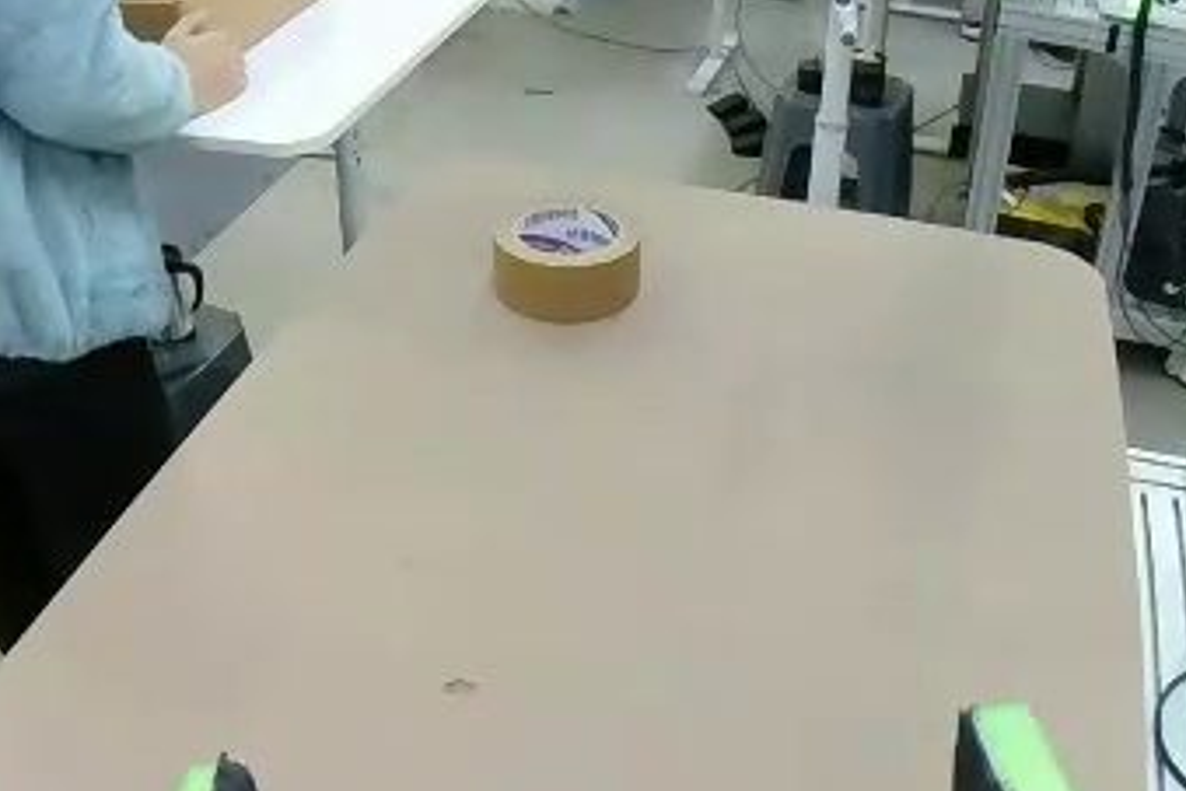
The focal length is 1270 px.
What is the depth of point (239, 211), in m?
2.903
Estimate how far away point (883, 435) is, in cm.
80.8
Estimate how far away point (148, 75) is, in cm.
94.1
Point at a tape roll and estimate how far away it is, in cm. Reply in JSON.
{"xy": [568, 260], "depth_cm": 91.5}
